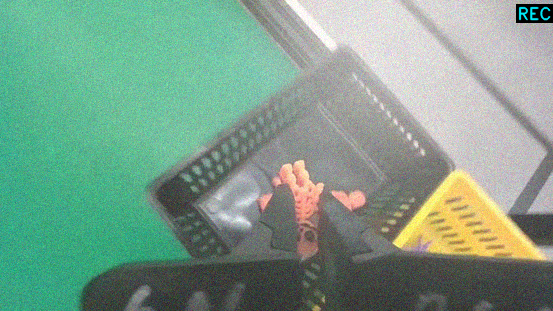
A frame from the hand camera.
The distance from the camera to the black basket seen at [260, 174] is 8.3 inches.
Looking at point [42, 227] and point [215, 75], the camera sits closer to point [42, 227].
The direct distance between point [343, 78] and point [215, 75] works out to 4.6 inches.
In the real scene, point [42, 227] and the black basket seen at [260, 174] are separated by 6.2 inches, point to point.
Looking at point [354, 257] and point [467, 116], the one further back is point [467, 116].
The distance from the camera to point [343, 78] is 8.0 inches.
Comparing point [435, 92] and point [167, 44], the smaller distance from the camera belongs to point [167, 44].
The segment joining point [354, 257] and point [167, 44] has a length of 10.3 inches.
